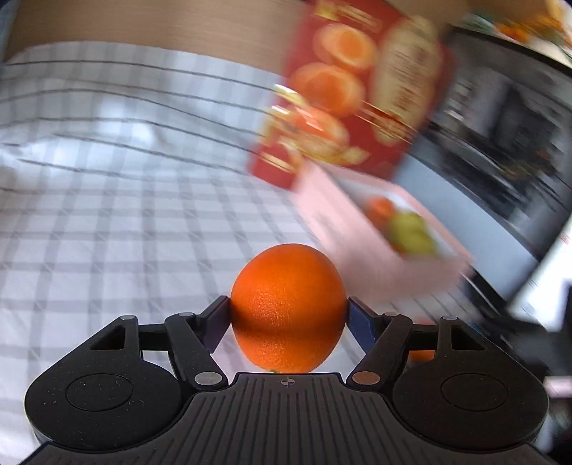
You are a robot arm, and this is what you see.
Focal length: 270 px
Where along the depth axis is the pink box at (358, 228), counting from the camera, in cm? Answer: 26.0 cm
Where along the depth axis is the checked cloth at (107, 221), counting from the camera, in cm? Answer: 22.0 cm
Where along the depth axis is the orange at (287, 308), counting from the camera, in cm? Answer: 11.5 cm
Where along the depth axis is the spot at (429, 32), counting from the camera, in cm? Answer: 30.7 cm
